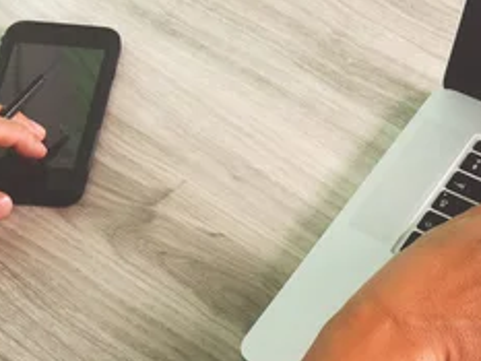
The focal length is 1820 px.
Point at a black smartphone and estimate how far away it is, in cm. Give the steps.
Position in the image: (50, 108)
Edges: (23, 203), (73, 25)
Size in the image = √((73 - 23)² + (203 - 25)²) = 185 px
True size ≈ 10.9 cm
Depth = focal length × true size / size in the image = 1820 × 10.9 / 185 = 107.2 cm
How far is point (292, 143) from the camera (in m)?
1.062
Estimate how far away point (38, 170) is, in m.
1.035
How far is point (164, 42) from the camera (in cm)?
111.6
